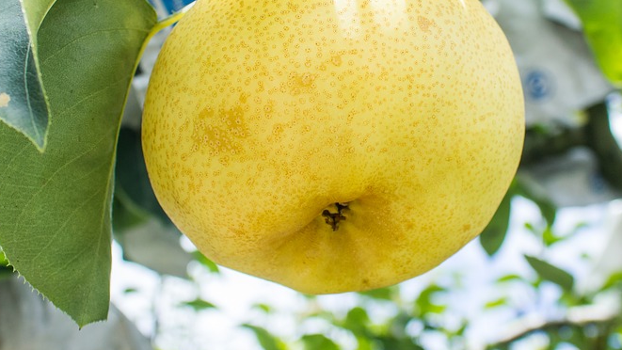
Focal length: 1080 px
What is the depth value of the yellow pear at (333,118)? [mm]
254 mm
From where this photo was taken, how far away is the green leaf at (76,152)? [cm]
27.7 cm
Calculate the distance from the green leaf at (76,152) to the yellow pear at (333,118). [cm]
7.1 cm
